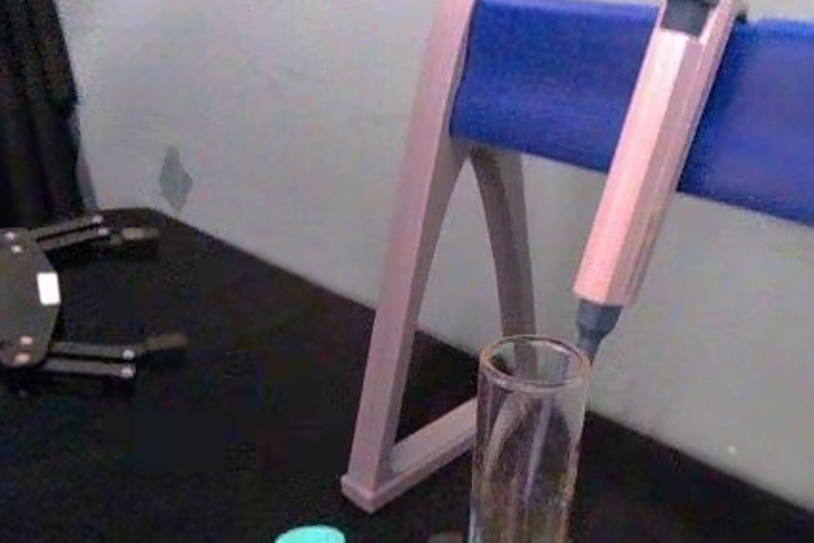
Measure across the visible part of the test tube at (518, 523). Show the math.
Actual size ≈ 1.6 cm
Edge pixels: (471, 521), (566, 527)
Size in the image = √((566 − 471)² + (527 − 521)²) = 95 px
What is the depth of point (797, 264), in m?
0.402
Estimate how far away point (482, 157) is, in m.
0.404
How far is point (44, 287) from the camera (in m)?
0.350
